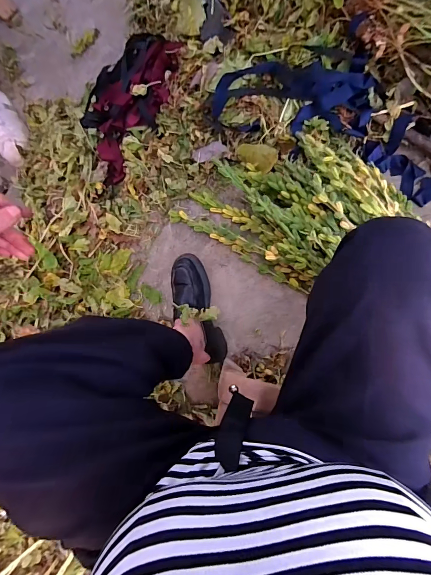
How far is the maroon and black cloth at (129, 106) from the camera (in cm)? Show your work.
Opposite edges: (173, 41), (106, 184)
Real span ≈ 36.8 cm
Span in pixels = √((173 - 106)² + (184 - 41)²) = 158 px
Focal length ≈ 330 px
Distance = focal length × real span / span in pixels = 330 × 36.8 / 158 = 76.9 cm
